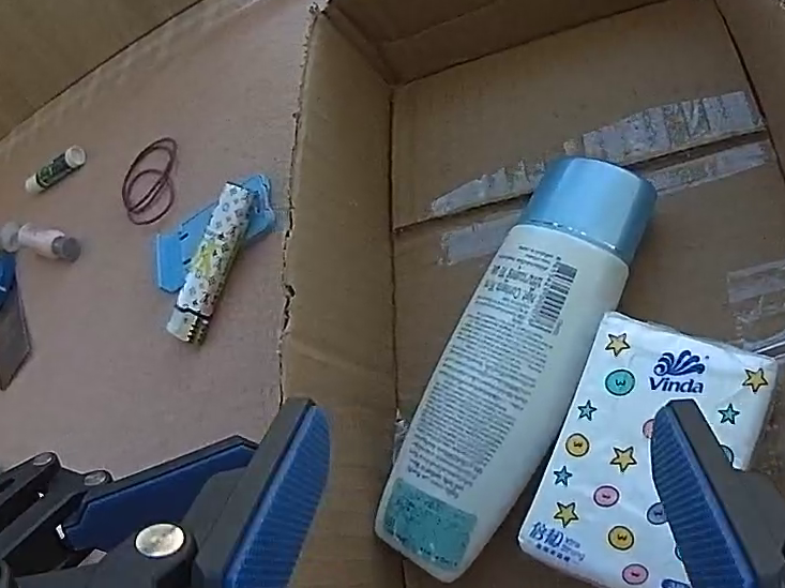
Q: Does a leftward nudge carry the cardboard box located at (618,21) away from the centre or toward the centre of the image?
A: toward the centre
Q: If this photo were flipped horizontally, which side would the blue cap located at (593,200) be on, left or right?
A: left
